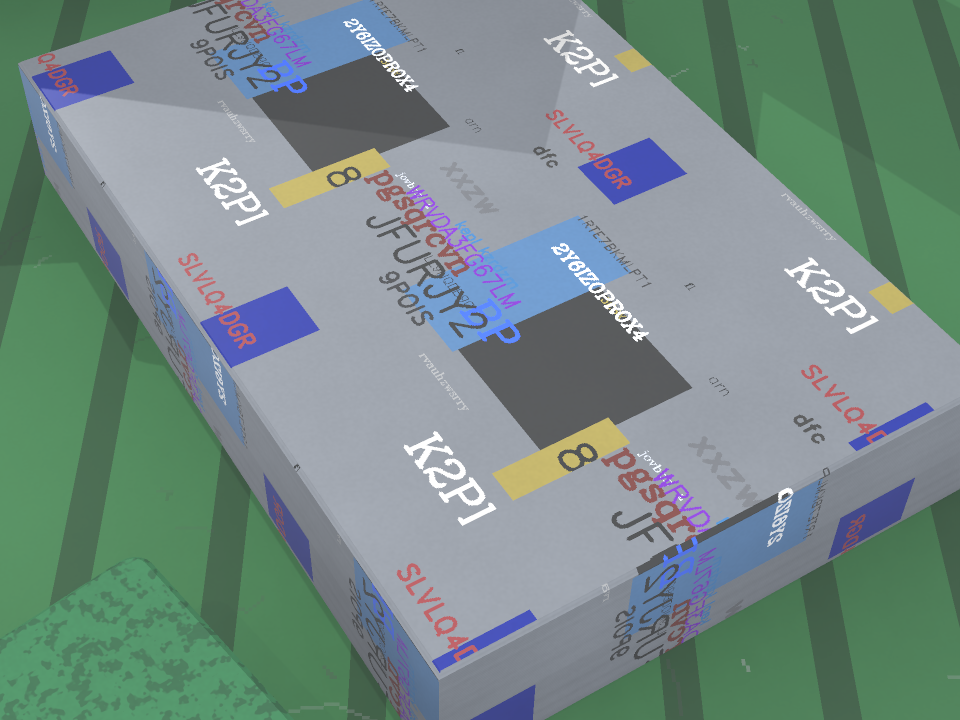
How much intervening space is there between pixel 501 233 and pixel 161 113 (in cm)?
7.3

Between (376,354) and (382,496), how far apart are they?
30mm

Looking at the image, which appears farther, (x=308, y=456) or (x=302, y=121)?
(x=302, y=121)

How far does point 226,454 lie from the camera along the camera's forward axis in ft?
0.964

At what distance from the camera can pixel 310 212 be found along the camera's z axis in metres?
0.292

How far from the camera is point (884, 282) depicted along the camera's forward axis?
282 millimetres

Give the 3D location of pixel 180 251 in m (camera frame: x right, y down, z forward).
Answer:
(-0.053, -0.019, 0.285)

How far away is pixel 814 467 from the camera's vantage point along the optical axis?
255 millimetres

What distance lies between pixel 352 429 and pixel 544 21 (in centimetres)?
11.4

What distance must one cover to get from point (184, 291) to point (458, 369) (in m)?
0.051

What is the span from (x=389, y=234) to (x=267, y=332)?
31mm

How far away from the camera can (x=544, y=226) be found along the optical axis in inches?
11.44

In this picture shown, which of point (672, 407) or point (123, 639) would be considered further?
point (672, 407)

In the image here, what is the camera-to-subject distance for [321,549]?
25.9cm

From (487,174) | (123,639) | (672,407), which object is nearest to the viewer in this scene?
(123,639)

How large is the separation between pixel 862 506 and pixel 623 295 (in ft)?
0.177

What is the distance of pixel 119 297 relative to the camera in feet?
1.050

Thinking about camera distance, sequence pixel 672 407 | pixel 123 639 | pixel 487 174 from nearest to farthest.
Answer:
pixel 123 639 → pixel 672 407 → pixel 487 174

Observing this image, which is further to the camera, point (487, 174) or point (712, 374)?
point (487, 174)

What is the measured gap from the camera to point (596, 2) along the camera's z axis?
1.274 feet

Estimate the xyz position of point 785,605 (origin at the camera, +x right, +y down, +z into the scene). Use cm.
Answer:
(5.2, 4.2, 27.4)

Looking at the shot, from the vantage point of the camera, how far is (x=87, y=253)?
328mm

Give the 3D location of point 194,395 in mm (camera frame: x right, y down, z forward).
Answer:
(-53, 7, 298)
